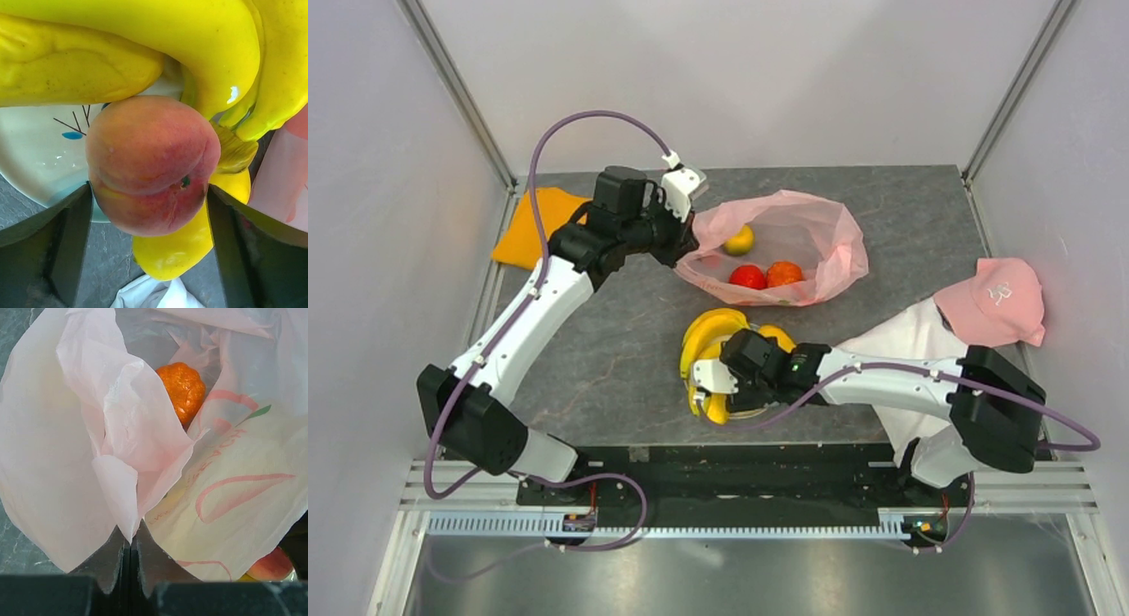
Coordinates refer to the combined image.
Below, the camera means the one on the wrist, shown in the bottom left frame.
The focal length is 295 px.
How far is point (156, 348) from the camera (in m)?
0.432
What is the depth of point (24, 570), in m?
0.385
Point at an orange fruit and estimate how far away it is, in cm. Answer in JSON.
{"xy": [184, 387], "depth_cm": 36.8}
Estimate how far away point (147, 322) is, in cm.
43.7
